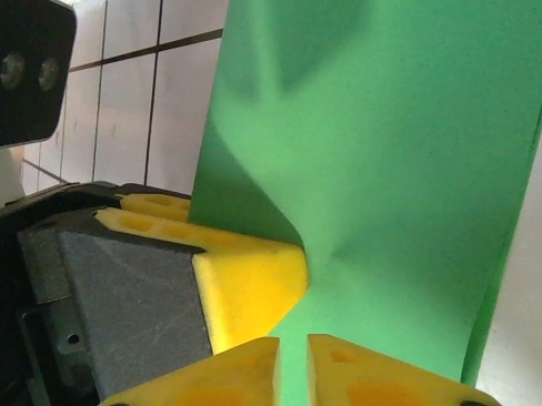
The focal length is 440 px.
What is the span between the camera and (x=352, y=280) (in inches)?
5.07

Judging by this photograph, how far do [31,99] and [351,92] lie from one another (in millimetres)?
92

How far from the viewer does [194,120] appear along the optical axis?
0.210 m

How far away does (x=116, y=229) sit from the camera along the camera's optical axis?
11.7 centimetres

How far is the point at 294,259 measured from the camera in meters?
0.133

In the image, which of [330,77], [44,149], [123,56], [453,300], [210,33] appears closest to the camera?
[453,300]

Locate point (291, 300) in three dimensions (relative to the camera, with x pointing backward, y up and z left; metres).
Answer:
(-0.133, -0.029, -0.006)

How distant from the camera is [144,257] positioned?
0.110m

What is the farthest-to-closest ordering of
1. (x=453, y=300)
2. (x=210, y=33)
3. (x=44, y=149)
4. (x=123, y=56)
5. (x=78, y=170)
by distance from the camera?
(x=44, y=149), (x=78, y=170), (x=123, y=56), (x=210, y=33), (x=453, y=300)

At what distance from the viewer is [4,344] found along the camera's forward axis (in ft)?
0.371

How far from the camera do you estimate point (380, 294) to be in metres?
0.122

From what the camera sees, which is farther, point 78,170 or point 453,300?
point 78,170

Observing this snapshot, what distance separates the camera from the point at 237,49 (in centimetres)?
13.2

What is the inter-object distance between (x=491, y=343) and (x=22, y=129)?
5.33 inches

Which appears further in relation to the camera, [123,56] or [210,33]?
[123,56]

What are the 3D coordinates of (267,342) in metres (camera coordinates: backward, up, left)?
(-0.086, -0.027, 0.001)

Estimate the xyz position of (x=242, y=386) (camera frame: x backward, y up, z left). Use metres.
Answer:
(-0.070, -0.029, 0.004)

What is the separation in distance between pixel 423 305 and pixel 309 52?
0.258ft

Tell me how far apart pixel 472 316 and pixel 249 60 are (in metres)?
0.093

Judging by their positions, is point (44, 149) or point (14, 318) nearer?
point (14, 318)

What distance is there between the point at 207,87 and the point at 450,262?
0.453 ft

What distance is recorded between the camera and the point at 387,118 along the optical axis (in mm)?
120
